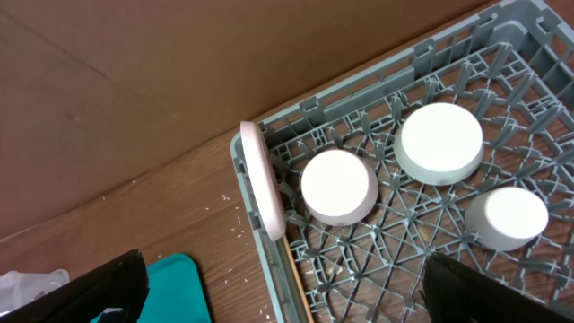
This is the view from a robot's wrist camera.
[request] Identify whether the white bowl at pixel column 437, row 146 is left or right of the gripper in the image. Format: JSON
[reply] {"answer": "right"}
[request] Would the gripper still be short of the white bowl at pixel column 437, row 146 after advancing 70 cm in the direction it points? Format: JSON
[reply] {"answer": false}
